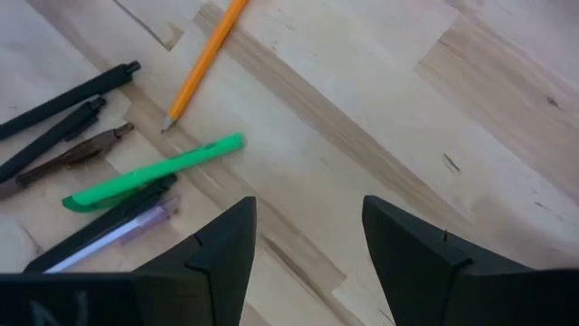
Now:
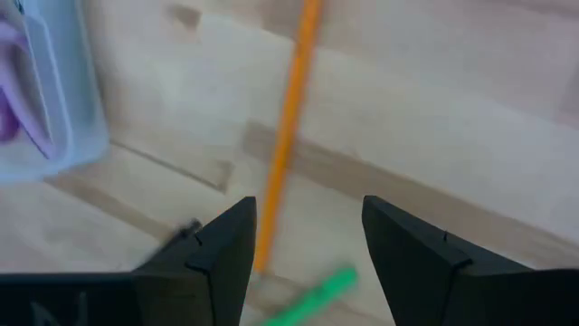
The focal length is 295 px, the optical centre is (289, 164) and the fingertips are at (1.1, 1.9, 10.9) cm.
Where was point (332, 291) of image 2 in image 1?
[219, 145]
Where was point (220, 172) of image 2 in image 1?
[171, 33]
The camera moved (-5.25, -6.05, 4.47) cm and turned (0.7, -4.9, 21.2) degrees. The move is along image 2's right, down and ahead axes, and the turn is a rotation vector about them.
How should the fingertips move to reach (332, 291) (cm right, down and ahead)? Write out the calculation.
Match in image 1: (219, 145)
Lens distortion: small
With the camera's turn undone = (219, 145) rotated by (-0.7, 4.9, -21.2) degrees = (243, 170)
Parallax in y = 170 - 291 = -121 px
Pixels from centre = 170 - 164 = 6 px
Depth = (focal length × move down - pixels from centre × move ahead) / parallax = (295 × (-6.05) - 6 × 4.47) / (-121) = (-1784.75 - 26.82) / (-121) = -1811.57 / (-121) = 15.0 cm
Right of the camera = (x - centre x) × depth / focal length = (332 - 289) × 15.0 / 295 = 2.2 cm
Down from the camera = (y - centre y) × depth / focal length = (291 - 164) × 15.0 / 295 = 6.5 cm
Offset = (right, down, depth) - fingertips = (2.2, 6.5, 15.0) - (1.1, 1.9, 10.9) = (1.1, 4.6, 4.1) cm
Between the fingers? no
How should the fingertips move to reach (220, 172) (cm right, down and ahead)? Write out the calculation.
Match in image 1: (171, 33)
Lens distortion: small
With the camera's turn undone = (171, 33) rotated by (-0.7, 4.9, -21.2) degrees = (163, 87)
Parallax in y = 87 - 172 = -85 px
Pixels from centre = 87 - 164 = -77 px
Depth = (focal length × move down - pixels from centre × move ahead) / parallax = (295 × (-6.05) - (-77) × 4.47) / (-85) = (-1784.75 - (-344.19)) / (-85) = -1440.56 / (-85) = 16.9 cm
Right of the camera = (x - centre x) × depth / focal length = (220 - 289) × 16.9 / 295 = -4.0 cm
Down from the camera = (y - centre y) × depth / focal length = (172 - 164) × 16.9 / 295 = 0.5 cm
Offset = (right, down, depth) - fingertips = (-4.0, 0.5, 16.9) - (1.1, 1.9, 10.9) = (-5.1, -1.4, 6.0) cm
Between the fingers? no
